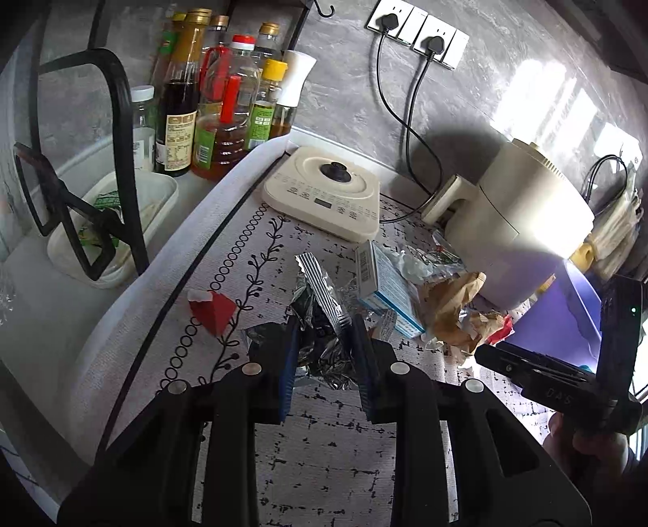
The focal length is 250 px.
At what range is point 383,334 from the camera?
0.21 m

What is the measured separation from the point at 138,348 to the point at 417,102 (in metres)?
0.55

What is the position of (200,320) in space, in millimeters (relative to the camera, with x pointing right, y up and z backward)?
(-107, -53, -194)

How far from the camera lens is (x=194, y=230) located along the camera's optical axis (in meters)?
0.24

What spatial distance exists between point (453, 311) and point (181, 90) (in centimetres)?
42.1

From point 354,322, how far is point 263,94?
1.205 feet

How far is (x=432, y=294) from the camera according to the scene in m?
0.25

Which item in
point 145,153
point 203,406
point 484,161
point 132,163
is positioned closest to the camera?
point 203,406

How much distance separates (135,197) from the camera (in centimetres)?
12.4

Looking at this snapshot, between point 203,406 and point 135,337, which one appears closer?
point 203,406

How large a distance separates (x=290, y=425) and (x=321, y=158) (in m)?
0.43

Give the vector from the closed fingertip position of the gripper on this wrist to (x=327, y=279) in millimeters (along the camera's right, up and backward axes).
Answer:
(3, 24, -10)

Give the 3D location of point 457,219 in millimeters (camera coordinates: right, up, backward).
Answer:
(246, 74, -406)

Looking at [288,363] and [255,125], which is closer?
[288,363]

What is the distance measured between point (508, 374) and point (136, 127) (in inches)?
19.47

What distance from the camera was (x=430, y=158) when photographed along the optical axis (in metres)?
0.45

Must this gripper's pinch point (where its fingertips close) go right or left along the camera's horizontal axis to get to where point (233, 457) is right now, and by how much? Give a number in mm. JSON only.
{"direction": "left", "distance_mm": 21}

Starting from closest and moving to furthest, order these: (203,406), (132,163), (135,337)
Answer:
(203,406) → (132,163) → (135,337)

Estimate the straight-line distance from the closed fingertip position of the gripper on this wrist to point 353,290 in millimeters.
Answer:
98

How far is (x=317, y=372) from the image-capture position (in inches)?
5.13

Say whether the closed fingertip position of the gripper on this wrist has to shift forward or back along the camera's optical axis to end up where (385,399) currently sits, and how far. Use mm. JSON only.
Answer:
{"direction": "back", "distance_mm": 63}

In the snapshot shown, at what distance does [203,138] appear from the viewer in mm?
287

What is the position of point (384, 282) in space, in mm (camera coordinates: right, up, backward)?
(54, -20, -218)

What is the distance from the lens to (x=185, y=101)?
0.785 feet

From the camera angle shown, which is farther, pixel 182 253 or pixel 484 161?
pixel 484 161

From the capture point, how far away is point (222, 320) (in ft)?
0.63

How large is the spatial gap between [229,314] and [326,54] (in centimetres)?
46.0
